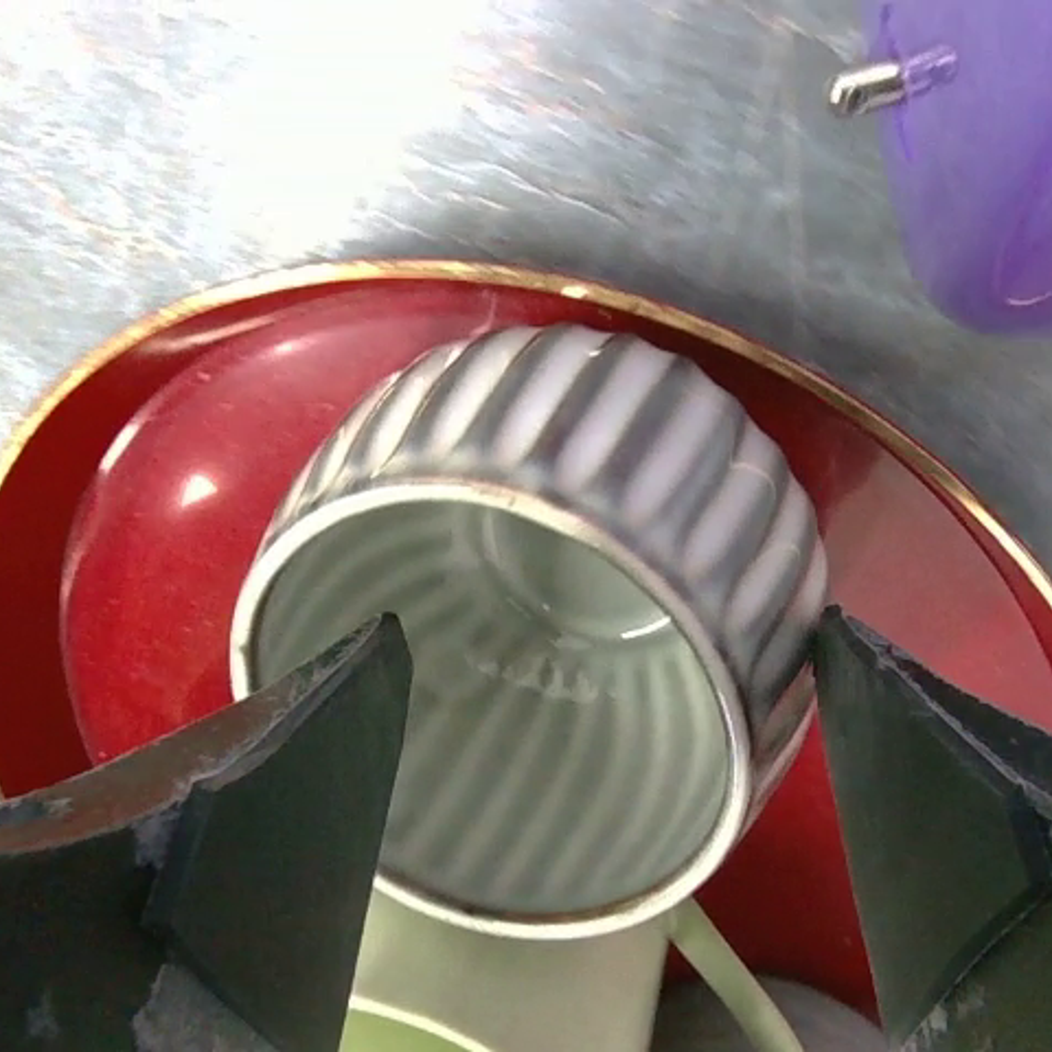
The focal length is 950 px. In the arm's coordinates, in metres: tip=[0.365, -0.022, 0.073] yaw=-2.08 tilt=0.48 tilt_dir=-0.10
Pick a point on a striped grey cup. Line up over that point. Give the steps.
Striped grey cup: pixel (551, 502)
Where the gripper would land: (674, 478)
Error right in the picture ≈ -0.003 m
Error up in the picture ≈ 0.030 m, after correcting for the viewing angle (in raw pixels, the point is below the landing spot)
Picture right, in the arm's axes = (cos(yaw), sin(yaw)) = (cos(-2.08), sin(-2.08)) = (-0.487, -0.873)
Picture up, in the arm's axes = (-sin(yaw), cos(yaw)) = (0.873, -0.487)
Move = error right × picture right + error up × picture up = -0.003 × (-0.487, -0.873) + 0.030 × (0.873, -0.487) = (0.028, -0.012) m
New position = tip + move = (0.365, -0.022) + (0.028, -0.012) = (0.393, -0.034) m
Length of the move = √(0.028² + (-0.012)²) = 0.030 m
Lined up before the move (within 0.02 m)? 0.030 ≥ 0.02, so no
